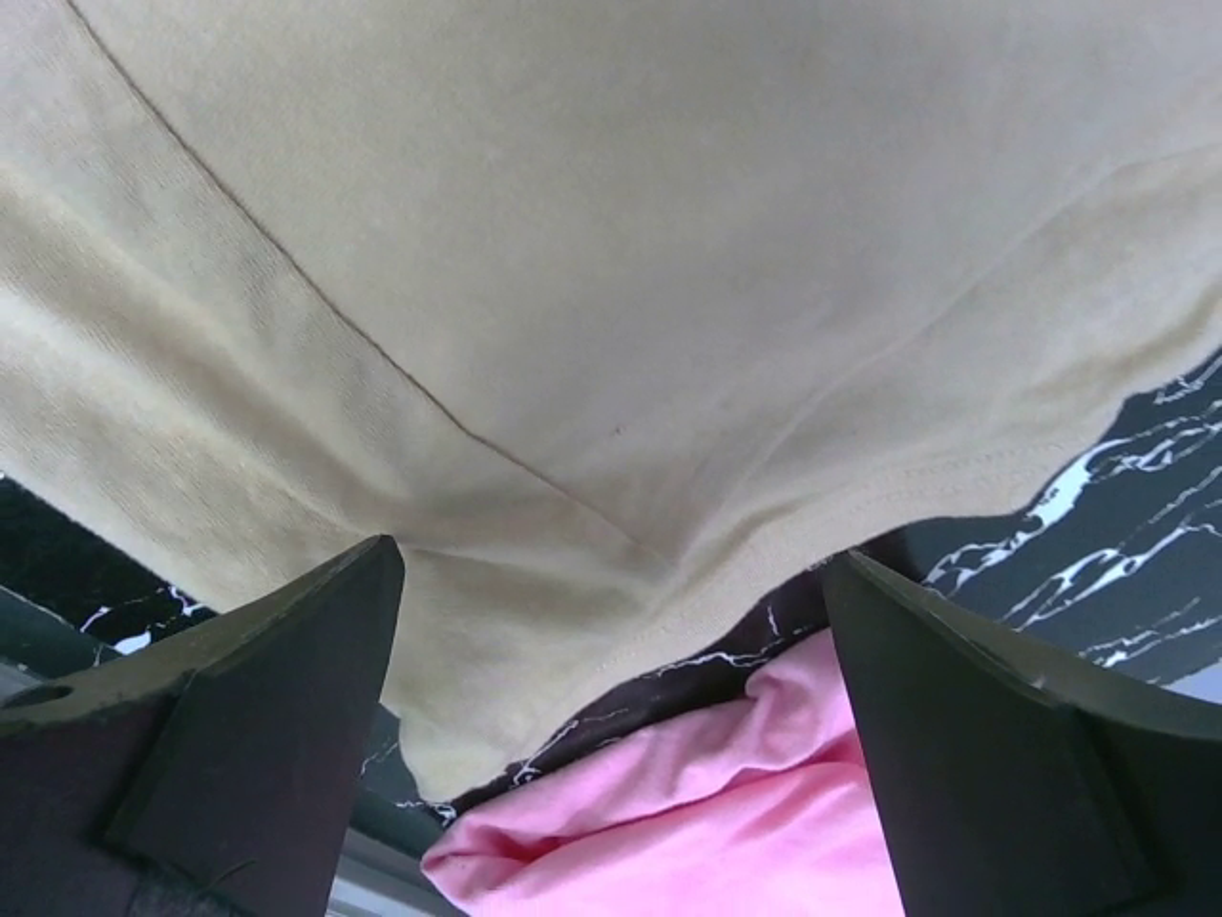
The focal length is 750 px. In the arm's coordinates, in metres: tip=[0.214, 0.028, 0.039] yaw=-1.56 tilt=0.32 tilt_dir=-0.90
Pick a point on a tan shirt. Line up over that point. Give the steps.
Tan shirt: pixel (625, 304)
Going straight down, the gripper lands at: (576, 470)
Error right in the picture ≈ 0.011 m
Error up in the picture ≈ 0.040 m
Picture right, in the arm's axes = (cos(yaw), sin(yaw)) = (cos(-1.56), sin(-1.56)) = (0.011, -1.000)
Picture up, in the arm's axes = (-sin(yaw), cos(yaw)) = (1.000, 0.011)
Move = error right × picture right + error up × picture up = 0.011 × (0.011, -1.000) + 0.040 × (1.000, 0.011) = (0.040, -0.011) m
New position = tip + move = (0.214, 0.028) + (0.040, -0.011) = (0.254, 0.017) m
Length of the move = √(0.040² + (-0.011)²) = 0.041 m
Lined up to begin with (within 0.02 m)? 0.041 ≥ 0.02, so no
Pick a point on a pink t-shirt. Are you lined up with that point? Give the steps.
Pink t-shirt: pixel (736, 807)
Going straight down, the gripper lands at: (576, 470)
Error right in the picture ≈ 0.041 m
Error up in the picture ≈ -0.127 m
Picture right, in the arm's axes = (cos(yaw), sin(yaw)) = (cos(-1.56), sin(-1.56)) = (0.011, -1.000)
Picture up, in the arm's axes = (-sin(yaw), cos(yaw)) = (1.000, 0.011)
Move = error right × picture right + error up × picture up = 0.041 × (0.011, -1.000) + (-0.127) × (1.000, 0.011) = (-0.127, -0.042) m
New position = tip + move = (0.214, 0.028) + (-0.127, -0.042) = (0.087, -0.014) m
Length of the move = √((-0.127)² + (-0.042)²) = 0.134 m
Lined up (within 0.02 m)? 0.134 ≥ 0.02, so no
